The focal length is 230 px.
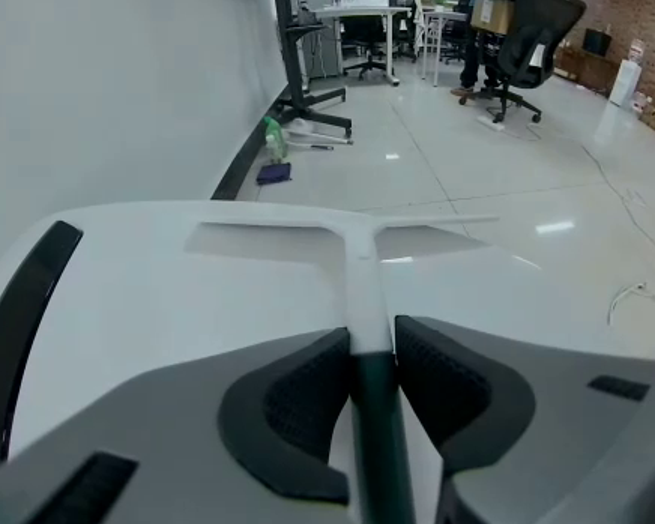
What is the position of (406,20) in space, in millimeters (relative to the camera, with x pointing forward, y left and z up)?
(1967, -1001, 3439)

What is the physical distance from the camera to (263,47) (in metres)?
1.130

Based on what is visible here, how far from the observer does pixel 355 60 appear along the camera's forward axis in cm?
260.5

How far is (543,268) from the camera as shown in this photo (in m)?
0.546

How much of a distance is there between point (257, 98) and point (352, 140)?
0.665 m

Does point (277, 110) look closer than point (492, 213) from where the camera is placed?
No

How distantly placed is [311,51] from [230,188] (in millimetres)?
2127

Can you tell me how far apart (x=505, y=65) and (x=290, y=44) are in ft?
4.472

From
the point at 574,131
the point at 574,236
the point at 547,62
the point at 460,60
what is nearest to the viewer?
the point at 574,236

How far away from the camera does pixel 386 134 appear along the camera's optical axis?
1.133 metres

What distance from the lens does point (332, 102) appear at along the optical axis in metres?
1.550

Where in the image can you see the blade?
(337,228)

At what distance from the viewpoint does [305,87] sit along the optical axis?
1788mm

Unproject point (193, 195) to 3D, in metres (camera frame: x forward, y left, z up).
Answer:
(0.695, 0.451, 0.198)

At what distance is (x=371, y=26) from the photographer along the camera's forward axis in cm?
148.8

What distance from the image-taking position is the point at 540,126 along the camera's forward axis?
1021mm

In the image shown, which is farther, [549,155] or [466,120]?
[466,120]

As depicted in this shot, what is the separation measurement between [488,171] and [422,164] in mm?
327
